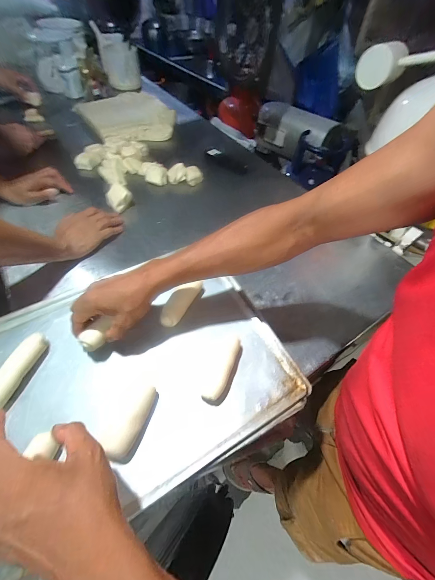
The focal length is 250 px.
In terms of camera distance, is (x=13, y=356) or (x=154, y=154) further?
(x=154, y=154)

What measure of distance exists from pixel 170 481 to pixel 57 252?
1.512 ft

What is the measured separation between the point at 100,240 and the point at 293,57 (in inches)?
59.54

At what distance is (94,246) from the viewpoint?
0.59 m

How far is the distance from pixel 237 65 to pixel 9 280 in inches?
46.79

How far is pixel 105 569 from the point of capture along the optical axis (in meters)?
0.17

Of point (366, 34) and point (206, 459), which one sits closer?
point (206, 459)

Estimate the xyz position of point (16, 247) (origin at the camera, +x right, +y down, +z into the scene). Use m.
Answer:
(-0.344, -0.073, 0.434)

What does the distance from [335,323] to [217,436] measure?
0.35m

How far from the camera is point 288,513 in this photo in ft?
1.86

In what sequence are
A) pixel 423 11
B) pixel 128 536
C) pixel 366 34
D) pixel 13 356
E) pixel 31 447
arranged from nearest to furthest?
pixel 128 536 < pixel 31 447 < pixel 13 356 < pixel 423 11 < pixel 366 34

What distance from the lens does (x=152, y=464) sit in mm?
315

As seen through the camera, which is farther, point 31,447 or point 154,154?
point 154,154

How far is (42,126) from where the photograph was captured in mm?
963

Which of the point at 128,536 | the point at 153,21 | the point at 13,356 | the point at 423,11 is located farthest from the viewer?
the point at 153,21

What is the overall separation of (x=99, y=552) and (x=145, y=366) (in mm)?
227

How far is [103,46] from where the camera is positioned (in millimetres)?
1087

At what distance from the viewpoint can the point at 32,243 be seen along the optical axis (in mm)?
463

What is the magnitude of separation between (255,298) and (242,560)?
95.8 cm

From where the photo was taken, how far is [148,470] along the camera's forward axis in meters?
0.31

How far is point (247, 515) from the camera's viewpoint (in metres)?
0.94

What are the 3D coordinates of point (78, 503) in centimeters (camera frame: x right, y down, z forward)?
(-10.5, 16.2, 19.1)

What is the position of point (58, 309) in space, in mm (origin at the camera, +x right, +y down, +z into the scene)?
(-270, 34, 432)
